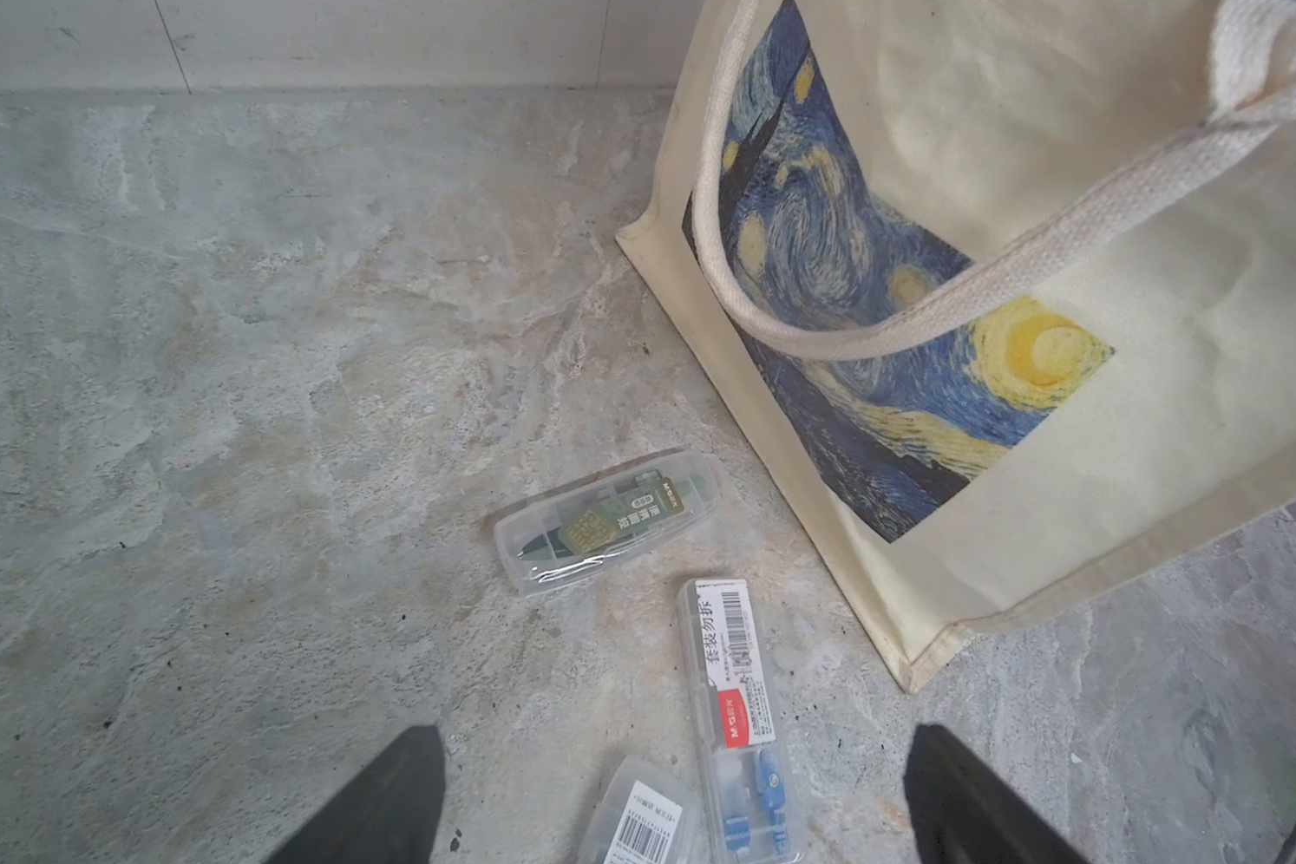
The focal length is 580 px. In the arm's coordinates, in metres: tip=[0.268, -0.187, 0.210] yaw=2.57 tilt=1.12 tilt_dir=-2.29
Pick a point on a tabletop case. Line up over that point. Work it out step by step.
Tabletop case: at (740, 723)
Going straight down, the gripper lands at: (547, 818)
Offset right in the image ≈ 0.085 m
Offset up in the image ≈ 0.036 m
Image right, in the arm's axes = (cos(yaw), sin(yaw)) = (cos(2.57), sin(2.57)) = (-0.841, 0.541)
Image up, in the arm's axes = (-sin(yaw), cos(yaw)) = (-0.541, -0.841)
Move = offset right × image right + offset up × image up = 0.085 × (-0.841, 0.541) + 0.036 × (-0.541, -0.841) = (-0.091, 0.016) m
New position = tip + move = (0.268, -0.187) + (-0.091, 0.016) = (0.177, -0.171) m
Distance to move = √((-0.091)² + 0.016²) = 0.092 m
Lined up already (within 0.02 m)? 0.092 ≥ 0.02, so no
